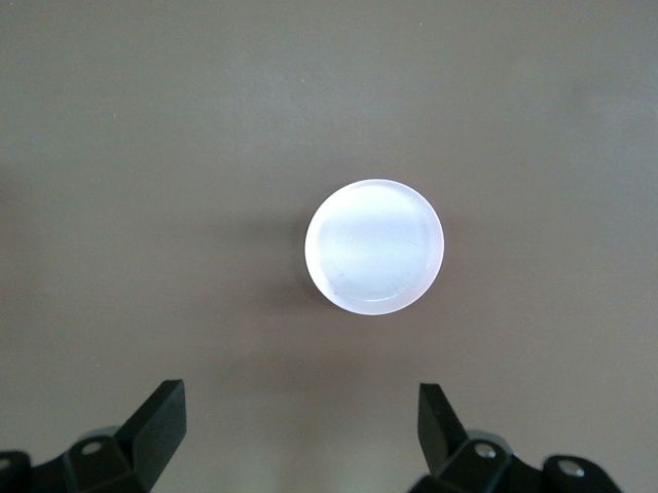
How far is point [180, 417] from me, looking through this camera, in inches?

About 5.7 in from the camera.

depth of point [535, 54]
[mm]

Estimated at 499 mm.

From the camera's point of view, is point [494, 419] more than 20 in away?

Yep

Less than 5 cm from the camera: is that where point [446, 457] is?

Nope

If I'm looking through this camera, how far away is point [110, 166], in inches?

Roughly 20.1 in.

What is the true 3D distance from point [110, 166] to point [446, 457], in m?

Around 0.535 m.

